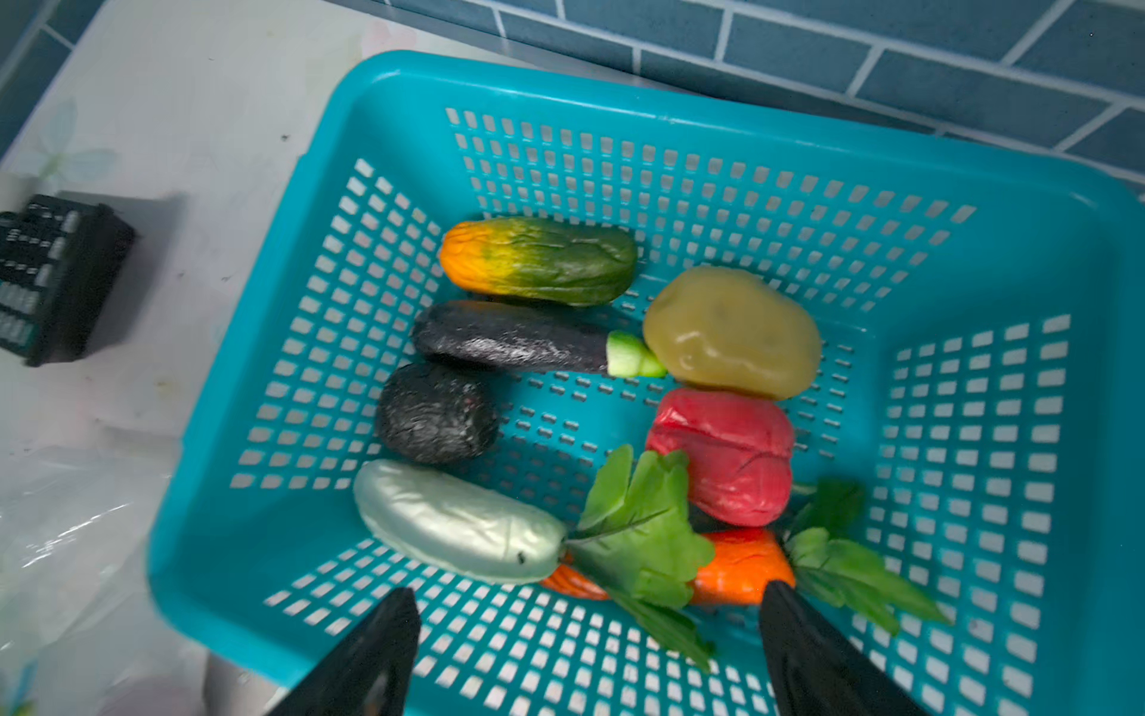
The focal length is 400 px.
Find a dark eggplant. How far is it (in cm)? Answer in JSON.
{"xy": [486, 334], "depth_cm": 23.6}
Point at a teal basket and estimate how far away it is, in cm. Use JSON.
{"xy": [960, 257], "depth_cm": 19.1}
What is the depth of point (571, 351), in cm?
23.6
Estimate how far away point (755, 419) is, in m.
0.202
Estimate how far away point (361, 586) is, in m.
0.198
